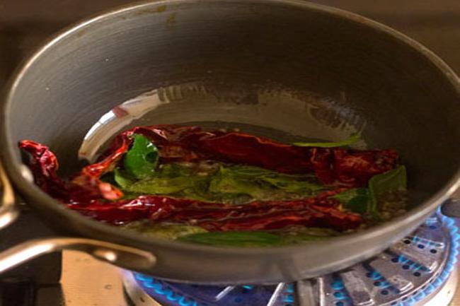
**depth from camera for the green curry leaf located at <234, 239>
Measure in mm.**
About 338 mm from the camera.

